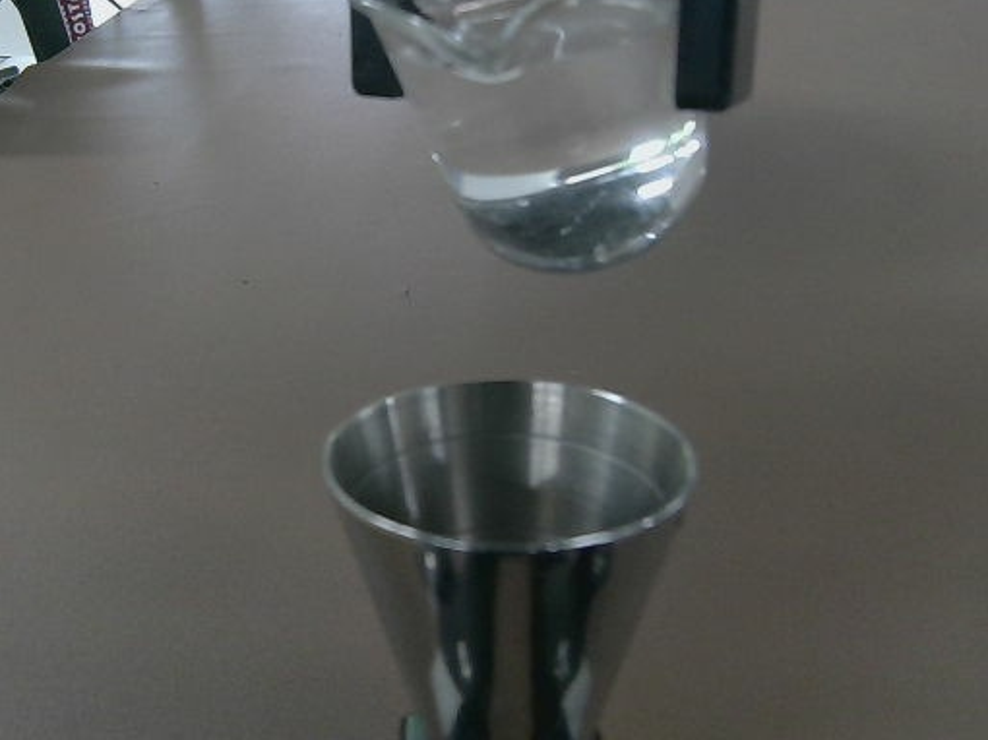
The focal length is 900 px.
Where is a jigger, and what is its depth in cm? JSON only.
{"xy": [512, 508], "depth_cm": 14.0}
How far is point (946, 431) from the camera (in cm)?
36.3
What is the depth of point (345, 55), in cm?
85.5
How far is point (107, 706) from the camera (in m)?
0.29
